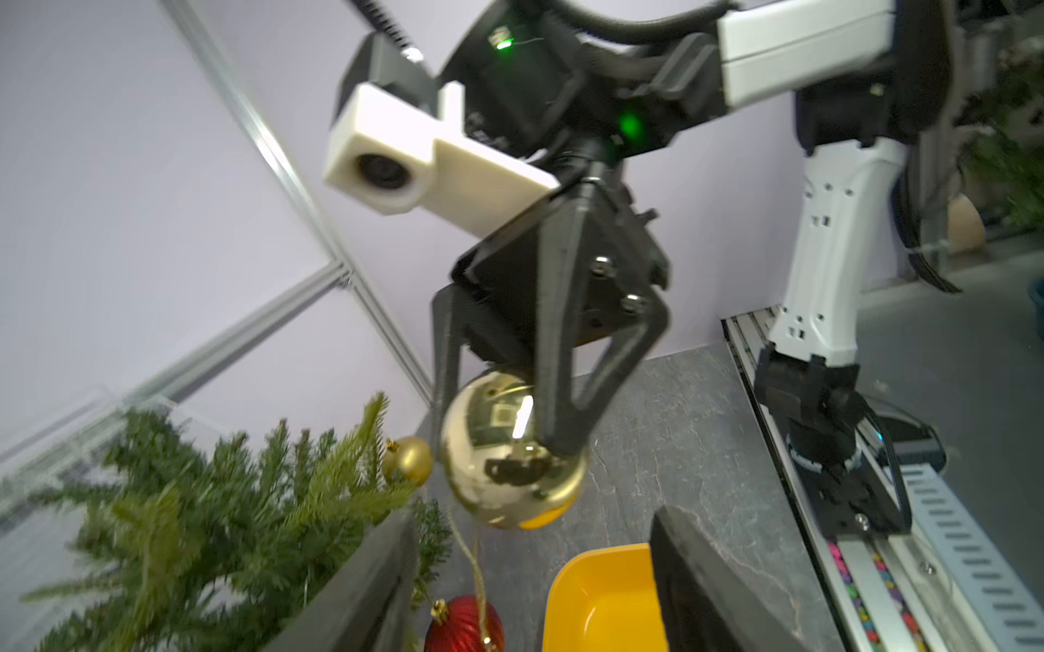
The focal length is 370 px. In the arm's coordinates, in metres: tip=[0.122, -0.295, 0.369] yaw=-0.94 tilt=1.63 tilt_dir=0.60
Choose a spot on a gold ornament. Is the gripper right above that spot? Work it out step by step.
Gold ornament: at (408, 453)
Where the gripper would land: below the picture
Error right in the picture ~ -0.215 m
Error up in the picture ~ 0.258 m
Picture right, in the arm's axes = (cos(yaw), sin(yaw)) = (cos(-0.94), sin(-0.94)) = (0.590, -0.808)
Picture up, in the arm's axes = (-sin(yaw), cos(yaw)) = (0.808, 0.590)
Move = error right * picture right + error up * picture up = -0.215 * (0.590, -0.808) + 0.258 * (0.808, 0.590) = (0.082, 0.326) m
Target = tip + move = (0.122, -0.295) + (0.082, 0.326) = (0.204, 0.031) m
Length of the move = sqrt(0.082**2 + 0.326**2) = 0.336 m
Lined up (within 0.02 m)? 0.336 >= 0.02, so no
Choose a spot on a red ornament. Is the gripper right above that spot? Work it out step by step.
Red ornament: at (447, 614)
Where the gripper would land: below the picture
Error right in the picture ~ -0.153 m
Error up in the picture ~ 0.106 m
Picture right, in the arm's axes = (cos(yaw), sin(yaw)) = (cos(-0.94), sin(-0.94)) = (0.590, -0.808)
Picture up, in the arm's axes = (-sin(yaw), cos(yaw)) = (0.808, 0.590)
Move = error right * picture right + error up * picture up = -0.153 * (0.590, -0.808) + 0.106 * (0.808, 0.590) = (-0.005, 0.186) m
Target = tip + move = (0.122, -0.295) + (-0.005, 0.186) = (0.117, -0.109) m
Length of the move = sqrt((-0.005)**2 + 0.186**2) = 0.186 m
Lined up (within 0.02 m)? 0.186 >= 0.02, so no
